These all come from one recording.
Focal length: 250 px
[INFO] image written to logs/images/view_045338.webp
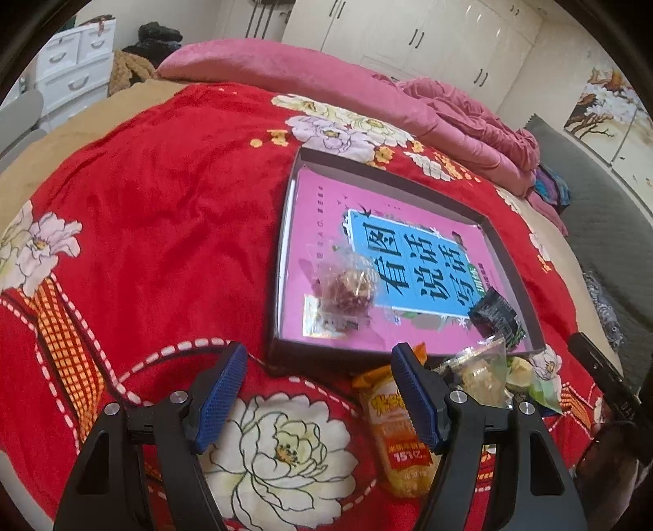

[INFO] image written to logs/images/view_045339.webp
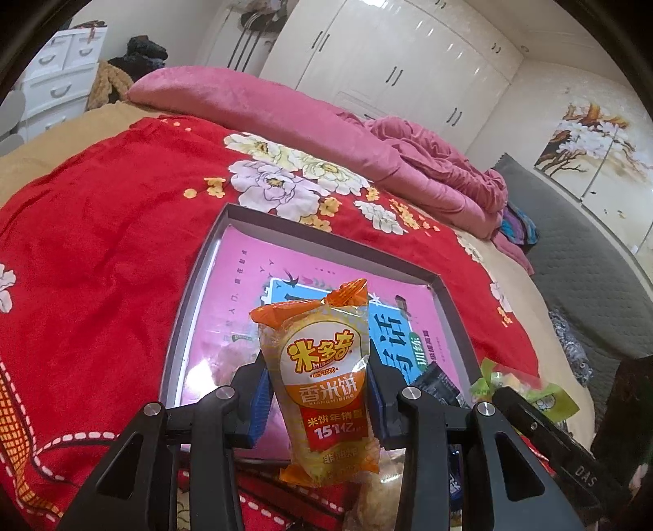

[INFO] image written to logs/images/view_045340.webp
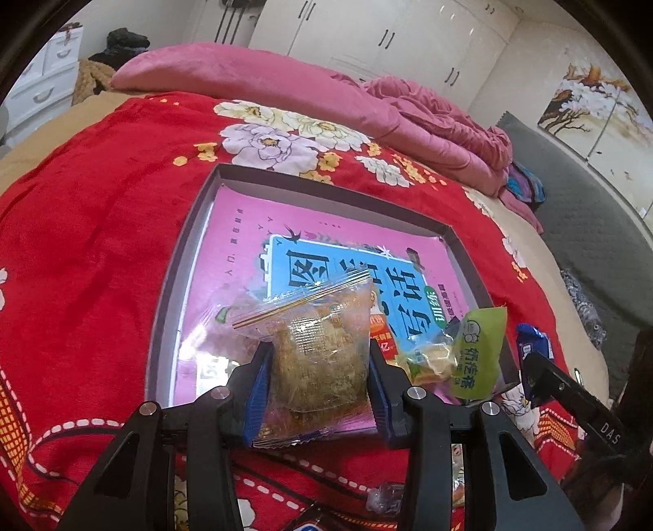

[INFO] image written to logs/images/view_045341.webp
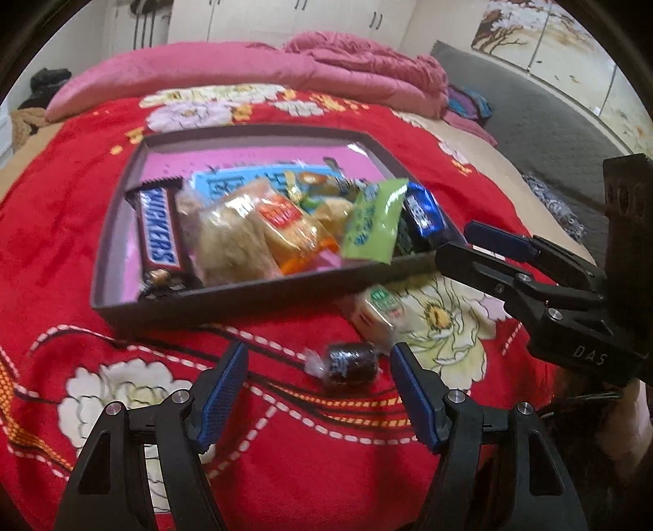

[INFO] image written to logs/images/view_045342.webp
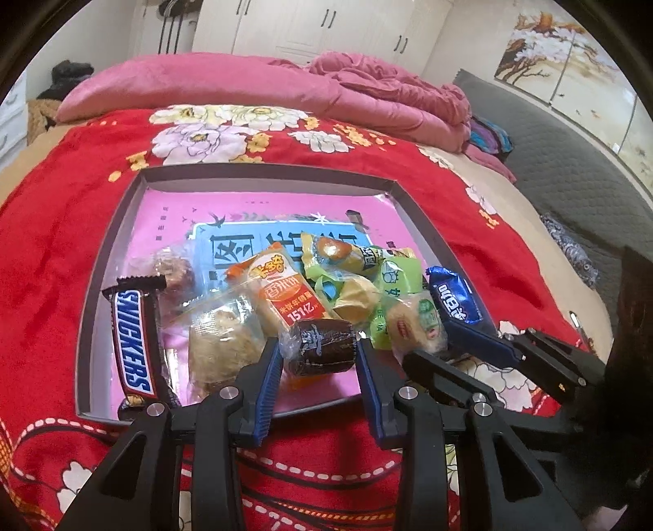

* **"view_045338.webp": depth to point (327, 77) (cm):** 47.1
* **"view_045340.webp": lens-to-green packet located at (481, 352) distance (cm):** 15.5
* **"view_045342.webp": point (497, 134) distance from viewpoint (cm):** 104.8
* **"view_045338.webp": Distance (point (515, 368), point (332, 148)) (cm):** 35.9
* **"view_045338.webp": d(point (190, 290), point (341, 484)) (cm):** 15.2
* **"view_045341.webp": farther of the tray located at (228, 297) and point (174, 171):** point (174, 171)
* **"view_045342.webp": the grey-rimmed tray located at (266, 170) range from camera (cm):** 24.5
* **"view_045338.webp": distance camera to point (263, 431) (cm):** 11.6
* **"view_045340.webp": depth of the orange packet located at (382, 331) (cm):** 16.2
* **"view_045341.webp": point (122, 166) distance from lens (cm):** 20.2
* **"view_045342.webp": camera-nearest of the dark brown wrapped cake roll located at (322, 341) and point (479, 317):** dark brown wrapped cake roll located at (322, 341)
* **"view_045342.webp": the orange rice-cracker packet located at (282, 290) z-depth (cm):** 15.1
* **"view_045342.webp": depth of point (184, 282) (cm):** 13.8
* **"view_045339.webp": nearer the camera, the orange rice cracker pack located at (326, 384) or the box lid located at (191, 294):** orange rice cracker pack
